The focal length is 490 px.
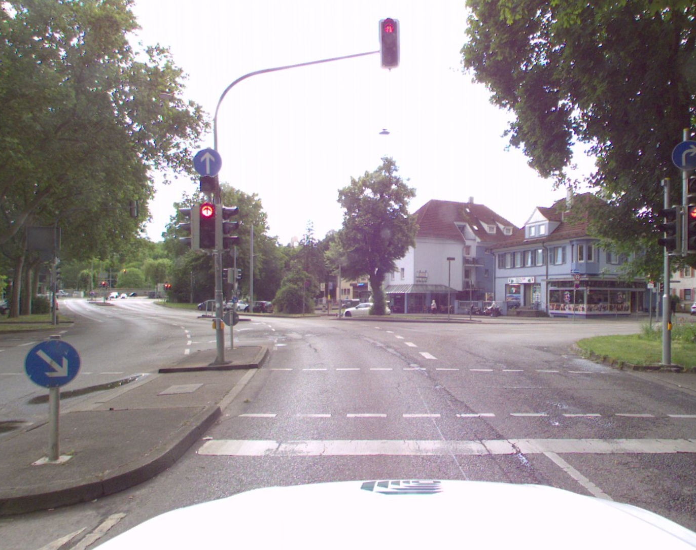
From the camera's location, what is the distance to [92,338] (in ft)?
67.4

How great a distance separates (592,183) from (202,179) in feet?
41.5

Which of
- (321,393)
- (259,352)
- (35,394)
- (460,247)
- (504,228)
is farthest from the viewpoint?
(504,228)

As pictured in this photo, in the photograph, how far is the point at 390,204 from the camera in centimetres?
3706

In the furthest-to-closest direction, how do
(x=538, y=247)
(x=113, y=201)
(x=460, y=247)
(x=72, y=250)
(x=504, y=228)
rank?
(x=504, y=228) > (x=460, y=247) > (x=72, y=250) > (x=538, y=247) > (x=113, y=201)

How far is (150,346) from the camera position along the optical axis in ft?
54.9

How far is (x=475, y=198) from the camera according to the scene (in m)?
65.8

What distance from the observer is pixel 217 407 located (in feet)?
20.8

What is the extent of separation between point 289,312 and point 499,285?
76.8ft

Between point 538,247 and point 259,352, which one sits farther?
point 538,247

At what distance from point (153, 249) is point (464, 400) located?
178ft

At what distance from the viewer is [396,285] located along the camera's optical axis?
6005cm

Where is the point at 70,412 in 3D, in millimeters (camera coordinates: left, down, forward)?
(3496, 1729, 6579)

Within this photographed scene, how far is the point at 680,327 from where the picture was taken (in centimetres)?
1862

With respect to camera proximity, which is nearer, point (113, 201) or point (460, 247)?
point (113, 201)

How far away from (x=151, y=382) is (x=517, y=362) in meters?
7.84

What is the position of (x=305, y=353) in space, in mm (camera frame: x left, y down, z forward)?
(1111, 2111, 13532)

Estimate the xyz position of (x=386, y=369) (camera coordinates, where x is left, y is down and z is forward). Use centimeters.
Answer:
(-83, 193, 1014)

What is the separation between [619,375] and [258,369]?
288 inches

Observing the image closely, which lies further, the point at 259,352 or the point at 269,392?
the point at 259,352

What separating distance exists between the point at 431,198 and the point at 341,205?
2683 cm

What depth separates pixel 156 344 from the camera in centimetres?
1731

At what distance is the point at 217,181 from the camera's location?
11.0m
